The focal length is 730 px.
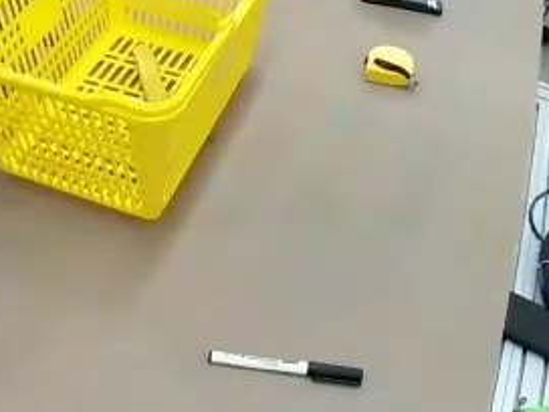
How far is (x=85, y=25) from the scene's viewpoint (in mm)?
845

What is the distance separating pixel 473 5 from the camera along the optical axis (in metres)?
1.04

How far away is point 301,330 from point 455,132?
1.110 feet

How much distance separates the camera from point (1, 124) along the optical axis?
64.7cm

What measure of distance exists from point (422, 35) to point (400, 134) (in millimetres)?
211

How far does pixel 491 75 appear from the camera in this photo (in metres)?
0.94

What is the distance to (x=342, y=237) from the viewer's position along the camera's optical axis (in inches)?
28.99

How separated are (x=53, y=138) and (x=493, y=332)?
0.45 metres

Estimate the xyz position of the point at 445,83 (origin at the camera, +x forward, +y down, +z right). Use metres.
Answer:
(0.910, -0.156, 0.218)

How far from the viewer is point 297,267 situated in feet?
2.32

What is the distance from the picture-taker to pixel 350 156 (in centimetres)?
81.0

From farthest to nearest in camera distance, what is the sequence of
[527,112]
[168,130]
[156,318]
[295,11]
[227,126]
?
1. [295,11]
2. [527,112]
3. [227,126]
4. [156,318]
5. [168,130]

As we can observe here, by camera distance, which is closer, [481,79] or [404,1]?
[481,79]

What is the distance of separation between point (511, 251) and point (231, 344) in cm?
31.7

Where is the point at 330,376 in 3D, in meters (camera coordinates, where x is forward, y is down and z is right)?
(0.628, 0.149, 0.049)

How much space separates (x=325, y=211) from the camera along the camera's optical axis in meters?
0.76

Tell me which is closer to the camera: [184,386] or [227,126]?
[184,386]
